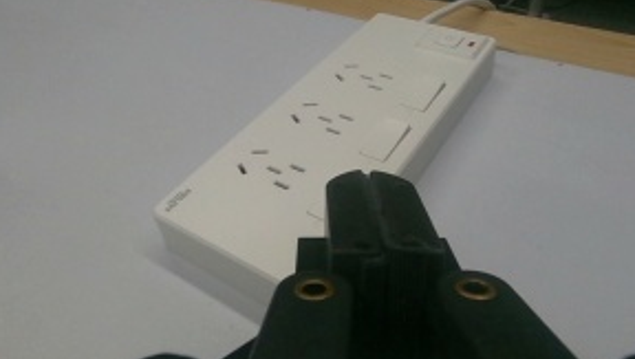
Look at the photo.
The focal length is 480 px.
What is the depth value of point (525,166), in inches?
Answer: 9.9 in.
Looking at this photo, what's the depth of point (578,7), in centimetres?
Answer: 176.8 cm.
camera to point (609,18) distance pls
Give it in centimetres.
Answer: 170.3 cm.
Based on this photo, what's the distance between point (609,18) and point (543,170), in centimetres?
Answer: 181.4 cm.
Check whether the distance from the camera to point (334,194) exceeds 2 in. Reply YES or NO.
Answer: YES.
